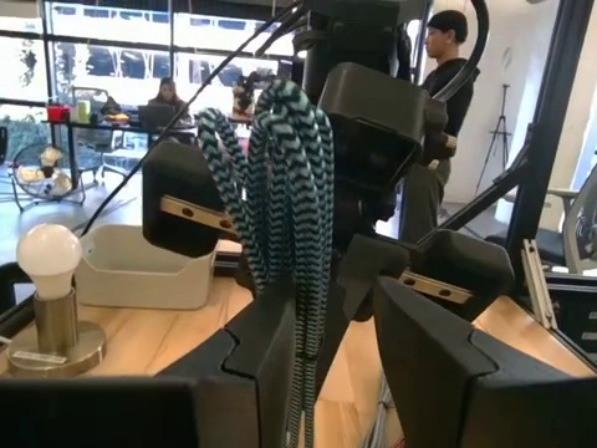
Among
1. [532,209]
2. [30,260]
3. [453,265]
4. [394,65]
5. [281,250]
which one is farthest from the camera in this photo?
[532,209]

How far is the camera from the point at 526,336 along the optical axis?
57.7cm

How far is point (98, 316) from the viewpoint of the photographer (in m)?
0.54

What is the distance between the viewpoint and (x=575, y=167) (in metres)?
3.91

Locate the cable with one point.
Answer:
(287,187)

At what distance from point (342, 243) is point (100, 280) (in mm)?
455

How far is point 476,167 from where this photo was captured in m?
4.89

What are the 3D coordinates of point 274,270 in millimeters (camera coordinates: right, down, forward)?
(-7, 13, 114)

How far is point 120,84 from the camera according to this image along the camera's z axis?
4359mm

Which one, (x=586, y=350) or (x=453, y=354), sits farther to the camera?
(x=586, y=350)

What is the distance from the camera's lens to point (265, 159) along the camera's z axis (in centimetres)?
10.1

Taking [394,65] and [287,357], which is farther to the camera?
[394,65]

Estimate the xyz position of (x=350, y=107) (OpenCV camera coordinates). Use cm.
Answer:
(2.2, -4.9, 17.0)

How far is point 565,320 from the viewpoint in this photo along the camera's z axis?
708 mm

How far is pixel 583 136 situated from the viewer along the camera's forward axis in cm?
383.4

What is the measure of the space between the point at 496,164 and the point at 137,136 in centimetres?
403.6

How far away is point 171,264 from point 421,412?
650mm

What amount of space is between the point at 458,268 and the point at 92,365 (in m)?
0.41
